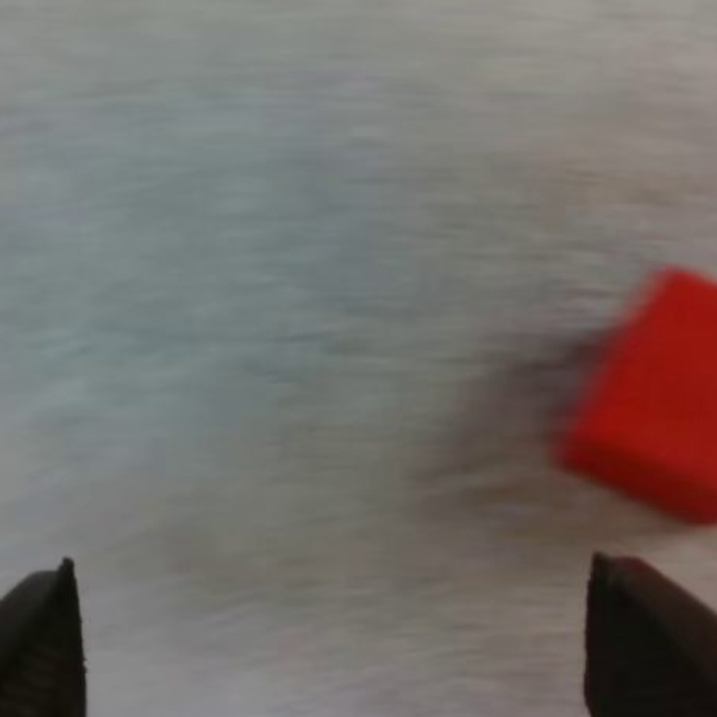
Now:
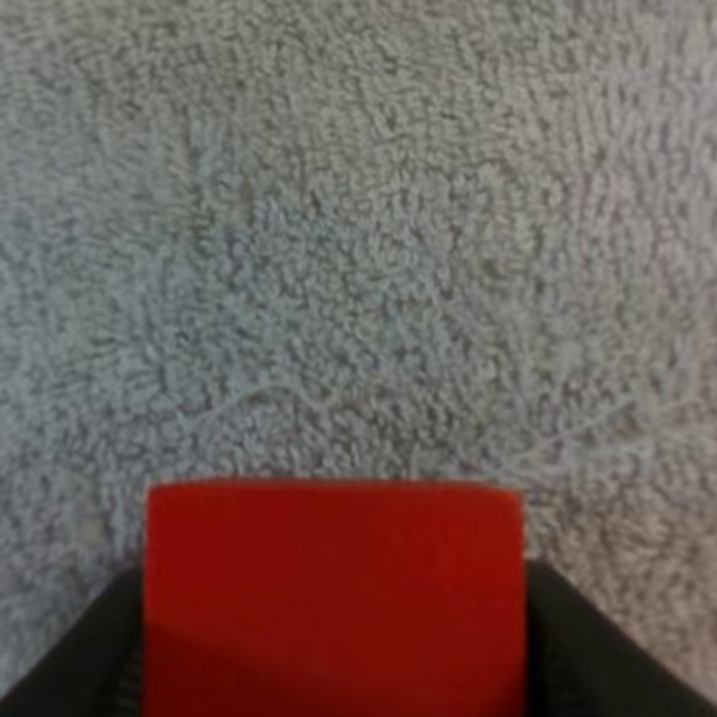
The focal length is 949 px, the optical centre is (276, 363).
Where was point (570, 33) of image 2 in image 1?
out of view
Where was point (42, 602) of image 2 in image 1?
[490, 369]
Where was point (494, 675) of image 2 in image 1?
out of view
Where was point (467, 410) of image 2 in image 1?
out of view
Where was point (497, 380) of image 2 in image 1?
out of view
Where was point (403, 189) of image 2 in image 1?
out of view
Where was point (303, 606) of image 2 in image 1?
out of view
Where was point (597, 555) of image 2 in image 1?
out of view
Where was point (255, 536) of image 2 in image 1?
[711, 309]
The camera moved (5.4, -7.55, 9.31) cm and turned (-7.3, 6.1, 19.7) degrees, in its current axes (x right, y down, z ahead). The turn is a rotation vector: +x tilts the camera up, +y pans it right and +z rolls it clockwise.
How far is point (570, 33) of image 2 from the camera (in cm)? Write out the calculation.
Match in image 1: out of view, so can't triangulate
Depth ≈ 14.1 cm
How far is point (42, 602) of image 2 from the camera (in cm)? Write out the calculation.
Match in image 1: (490, 369)
Lens distortion: small
Corrected for the turn = (490, 369) rotated by (7.3, -6.1, -19.7) degrees = (359, 196)
Shift in y = 196 − 602 = -406 px
Pixels from centre = 196 − 363 = -167 px
Depth = (focal length × move down − pixels from centre × move ahead) ÷ shift = (949 × (-7.55) − (-167) × 9.31) ÷ (-406) = (-7164.95 − (-1554.77)) ÷ (-406) = -5610.18 ÷ (-406) = 13.8 cm
